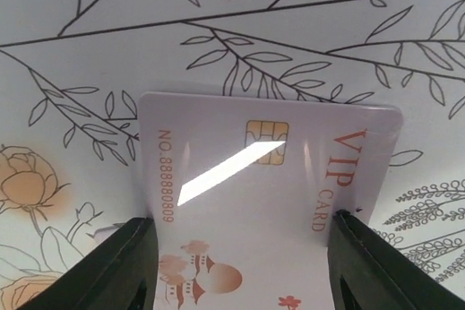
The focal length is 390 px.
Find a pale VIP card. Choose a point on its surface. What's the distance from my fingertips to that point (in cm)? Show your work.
Where the fingertips would meet: at (247, 237), depth ≈ 9.5 cm
Pale VIP card: at (258, 164), depth ≈ 8.5 cm
Forward = object depth - fingertip depth = 8.5 - 9.5 = -1.0 cm
Right of the fingertips ≈ 0.2 cm
Down from the fingertips ≈ -2.0 cm
Distance = √(forward² + right² + down²) = √((-1.0)² + 0.2² + (-2.0)²) = 2.2 cm
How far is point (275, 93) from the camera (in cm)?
7.7
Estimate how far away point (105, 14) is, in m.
0.070
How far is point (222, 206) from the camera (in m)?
0.092
